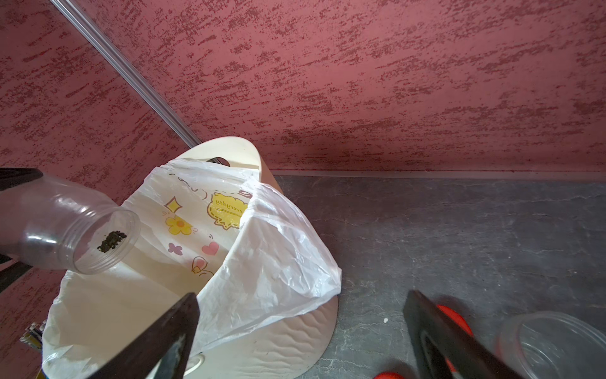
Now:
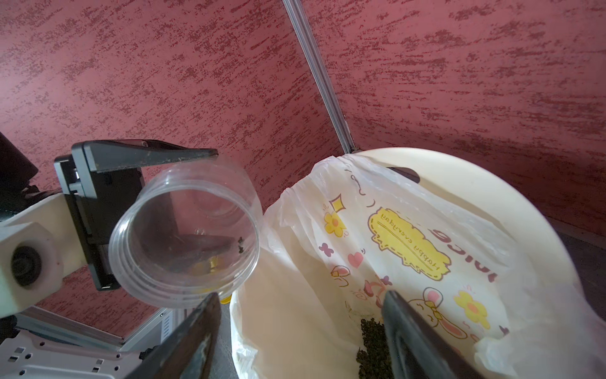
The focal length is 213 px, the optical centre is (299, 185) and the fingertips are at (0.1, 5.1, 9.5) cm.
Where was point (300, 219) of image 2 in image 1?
[140, 232]
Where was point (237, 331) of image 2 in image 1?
[51, 346]
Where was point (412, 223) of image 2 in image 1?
[233, 196]
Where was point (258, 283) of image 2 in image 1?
[85, 301]
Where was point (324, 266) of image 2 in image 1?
[181, 266]
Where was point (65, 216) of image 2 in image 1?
out of view
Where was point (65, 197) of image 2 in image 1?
out of view
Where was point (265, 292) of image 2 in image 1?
[94, 305]
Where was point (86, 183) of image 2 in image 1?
out of view
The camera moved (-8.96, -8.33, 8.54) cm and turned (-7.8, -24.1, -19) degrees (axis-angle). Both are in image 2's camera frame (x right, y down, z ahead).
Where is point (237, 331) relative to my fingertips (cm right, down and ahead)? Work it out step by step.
In image 1: (51, 346)
Lens distortion: small
Without the rotation = (51, 346) rotated by (7.8, 24.1, 19) degrees = (185, 220)
Shift in y = 220 - 331 = -111 px
Pixels from centre = 220 - 185 = 35 px
Depth = (focal length * move down - pixels from centre * move ahead) / shift = (213 * (-8.33) - 35 * 8.54) / (-111) = (-1774.29 - 298.9) / (-111) = -2073.19 / (-111) = 18.7 cm
Right of the camera ~ -5.5 cm
Down from the camera ~ 12.0 cm
From the fingertips = (right, down, depth) - fingertips = (-5.5, 12.0, 18.7) - (0.1, 5.1, 9.5) = (-5.6, 6.9, 9.2) cm
Would the fingertips close on that exact spot? no
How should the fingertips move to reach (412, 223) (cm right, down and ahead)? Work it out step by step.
In image 1: (233, 196)
Lens distortion: small
Without the rotation = (233, 196) rotated by (7.8, 24.1, 19) degrees = (328, 160)
Shift in x = 328 - 412 = -84 px
Pixels from centre = 328 - 299 = 29 px
Depth = (focal length * move right - pixels from centre * move ahead) / shift = (213 * (-8.96) - 29 * 8.54) / (-84) = (-1908.48 - 247.66) / (-84) = -2156.14 / (-84) = 25.7 cm
Right of the camera ~ 13.7 cm
Down from the camera ~ 4.3 cm
From the fingertips = (right, down, depth) - fingertips = (13.7, 4.3, 25.7) - (0.1, 5.1, 9.5) = (13.6, -0.8, 16.2) cm
Would the fingertips close on that exact spot? no
